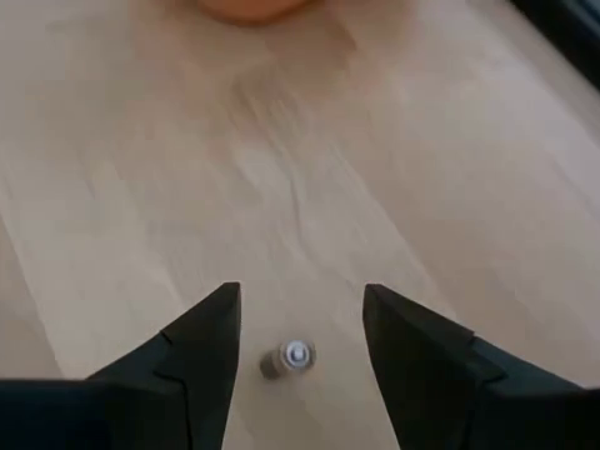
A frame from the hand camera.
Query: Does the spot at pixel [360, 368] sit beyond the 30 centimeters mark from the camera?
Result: no
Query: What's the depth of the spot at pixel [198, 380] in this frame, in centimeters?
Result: It's roughly 6 centimeters from the lens.
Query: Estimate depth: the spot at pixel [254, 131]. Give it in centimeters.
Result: That's 19 centimeters.
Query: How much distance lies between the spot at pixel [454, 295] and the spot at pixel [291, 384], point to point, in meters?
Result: Looks like 0.08 meters.
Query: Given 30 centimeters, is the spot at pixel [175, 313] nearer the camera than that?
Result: yes
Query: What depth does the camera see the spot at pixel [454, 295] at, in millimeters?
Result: Roughly 172 millimeters from the viewpoint.
